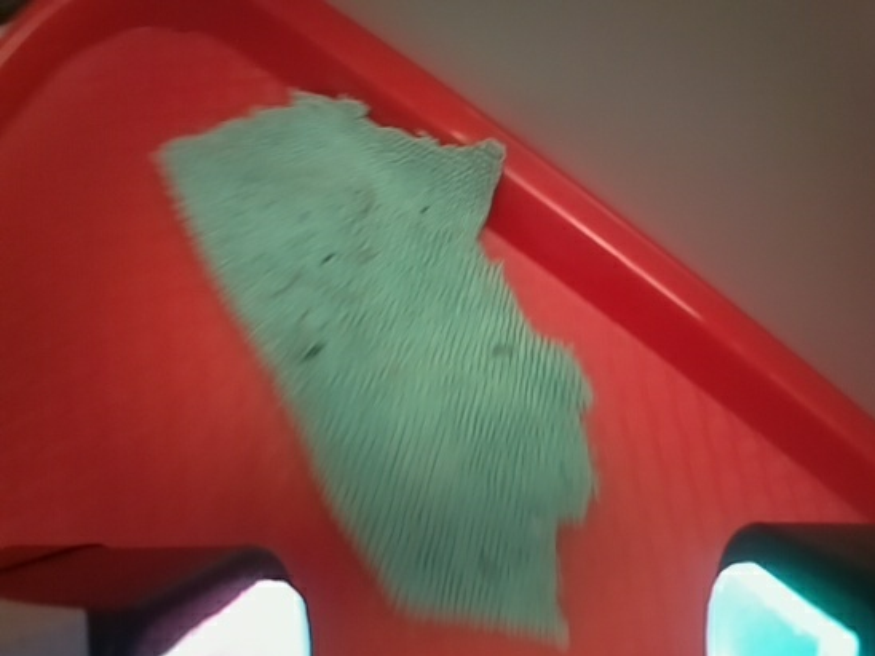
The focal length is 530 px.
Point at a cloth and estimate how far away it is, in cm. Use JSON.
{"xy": [401, 383], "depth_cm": 13.7}
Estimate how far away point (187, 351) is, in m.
0.134
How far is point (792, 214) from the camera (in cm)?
17.4
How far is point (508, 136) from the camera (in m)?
0.150
